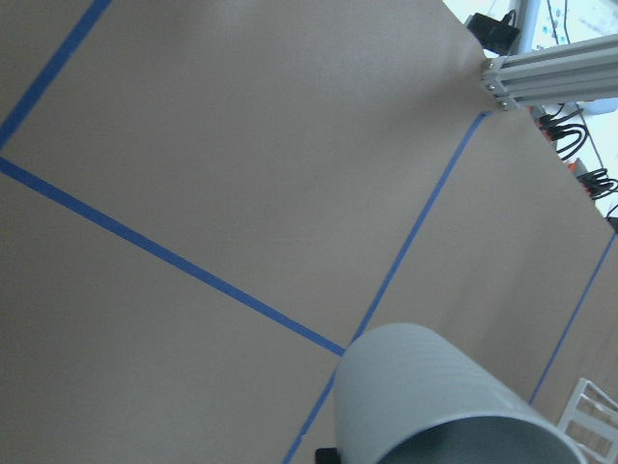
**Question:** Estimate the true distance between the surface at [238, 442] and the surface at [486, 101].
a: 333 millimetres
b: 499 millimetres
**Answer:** b

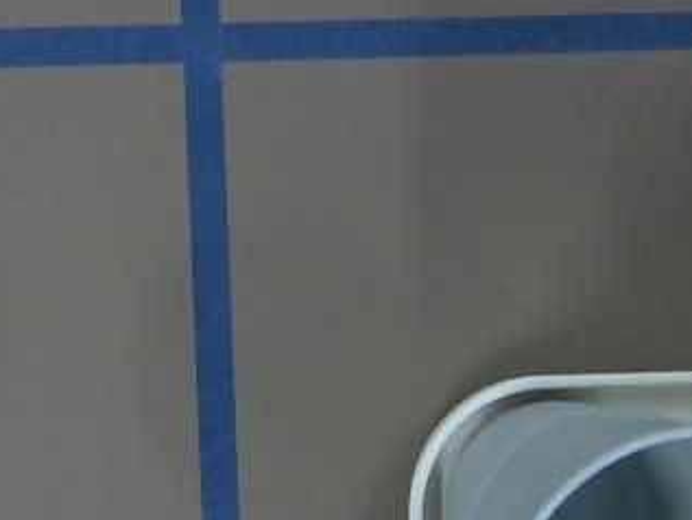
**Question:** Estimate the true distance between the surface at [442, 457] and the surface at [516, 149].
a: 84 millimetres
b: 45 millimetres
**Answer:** a

